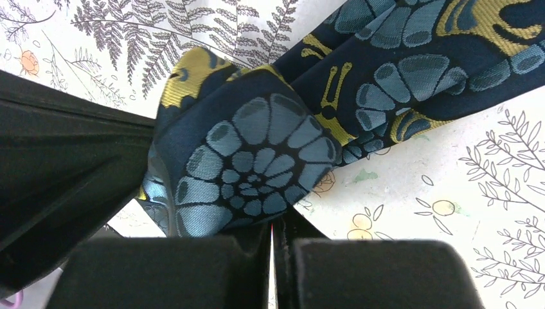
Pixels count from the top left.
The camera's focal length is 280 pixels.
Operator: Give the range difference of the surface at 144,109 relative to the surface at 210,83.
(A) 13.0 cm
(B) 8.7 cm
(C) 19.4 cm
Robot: (B)
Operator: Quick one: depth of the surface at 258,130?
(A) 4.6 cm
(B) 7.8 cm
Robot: (B)
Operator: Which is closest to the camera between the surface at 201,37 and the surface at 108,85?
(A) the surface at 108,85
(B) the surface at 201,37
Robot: (B)
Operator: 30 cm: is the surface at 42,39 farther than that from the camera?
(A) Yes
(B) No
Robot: (B)
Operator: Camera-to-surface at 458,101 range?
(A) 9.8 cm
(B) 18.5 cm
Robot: (A)
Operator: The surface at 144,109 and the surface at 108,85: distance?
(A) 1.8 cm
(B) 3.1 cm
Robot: (B)
